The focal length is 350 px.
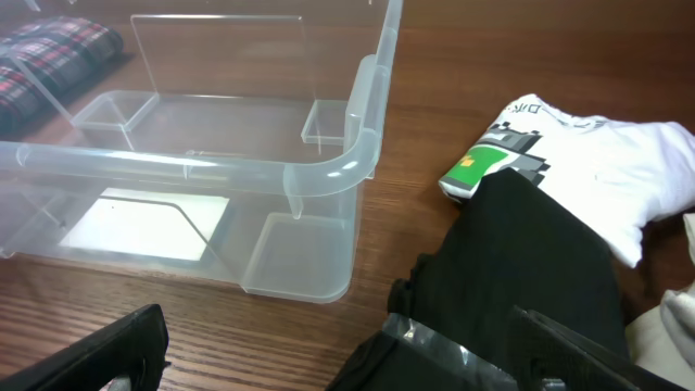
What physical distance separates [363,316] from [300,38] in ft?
0.924

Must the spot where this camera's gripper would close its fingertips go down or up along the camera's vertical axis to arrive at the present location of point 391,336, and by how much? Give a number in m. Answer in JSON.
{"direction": "down", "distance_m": 0.036}

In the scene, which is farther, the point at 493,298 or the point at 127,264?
the point at 127,264

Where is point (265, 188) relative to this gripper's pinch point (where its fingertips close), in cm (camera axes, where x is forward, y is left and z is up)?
(5.0, 3.2, 3.7)

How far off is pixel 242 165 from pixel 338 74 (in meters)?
0.269

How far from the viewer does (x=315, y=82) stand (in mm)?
396

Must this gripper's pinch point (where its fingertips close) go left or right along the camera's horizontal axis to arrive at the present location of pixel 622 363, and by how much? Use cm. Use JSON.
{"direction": "right", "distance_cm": 5.1}

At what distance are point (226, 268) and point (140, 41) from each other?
1.047 feet

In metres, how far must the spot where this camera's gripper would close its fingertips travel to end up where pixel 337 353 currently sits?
0.141

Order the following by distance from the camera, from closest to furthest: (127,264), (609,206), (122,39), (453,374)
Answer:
1. (453,374)
2. (609,206)
3. (127,264)
4. (122,39)

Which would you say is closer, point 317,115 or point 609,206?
point 609,206

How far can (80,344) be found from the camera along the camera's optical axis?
0.227 feet

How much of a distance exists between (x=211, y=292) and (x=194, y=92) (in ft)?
0.945

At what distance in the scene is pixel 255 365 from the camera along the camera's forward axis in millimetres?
217

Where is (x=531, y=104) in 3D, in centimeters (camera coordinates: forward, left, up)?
(35.9, -19.2, 9.2)

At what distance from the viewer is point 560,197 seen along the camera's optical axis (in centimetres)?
24.9

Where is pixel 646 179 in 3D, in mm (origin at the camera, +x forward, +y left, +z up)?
(262, -227, 11)

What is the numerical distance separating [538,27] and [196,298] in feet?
1.908

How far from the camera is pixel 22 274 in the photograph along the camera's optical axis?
10.61 inches

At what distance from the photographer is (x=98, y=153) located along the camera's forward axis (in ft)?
0.540

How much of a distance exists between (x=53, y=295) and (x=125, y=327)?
0.247 m

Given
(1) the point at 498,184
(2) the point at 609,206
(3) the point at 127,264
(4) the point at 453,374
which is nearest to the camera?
(4) the point at 453,374

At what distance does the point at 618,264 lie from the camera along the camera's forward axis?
251mm

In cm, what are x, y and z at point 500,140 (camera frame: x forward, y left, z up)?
(31.7, -14.1, 4.8)

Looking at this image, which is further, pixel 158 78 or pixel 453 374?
pixel 158 78

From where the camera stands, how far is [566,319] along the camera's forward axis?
0.167 m

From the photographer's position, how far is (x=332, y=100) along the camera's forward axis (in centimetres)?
41.0
